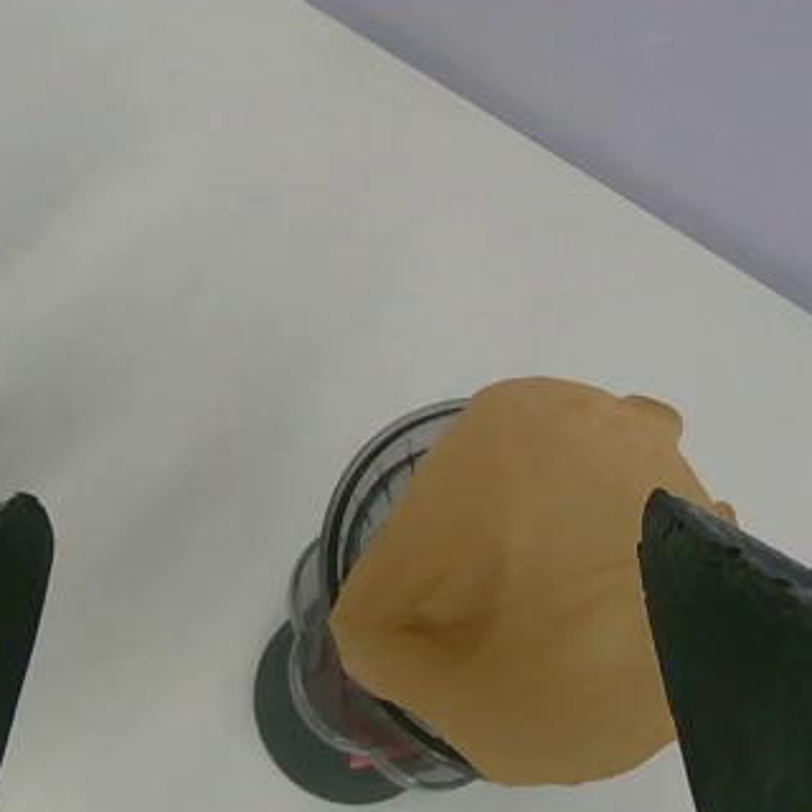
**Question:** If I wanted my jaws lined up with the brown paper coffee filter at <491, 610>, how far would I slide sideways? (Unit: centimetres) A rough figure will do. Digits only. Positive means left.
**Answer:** -3

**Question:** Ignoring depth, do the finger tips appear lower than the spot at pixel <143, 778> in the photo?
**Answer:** no

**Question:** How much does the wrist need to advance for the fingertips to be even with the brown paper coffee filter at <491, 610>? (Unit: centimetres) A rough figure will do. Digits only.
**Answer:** 3

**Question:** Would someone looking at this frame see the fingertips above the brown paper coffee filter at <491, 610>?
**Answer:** yes

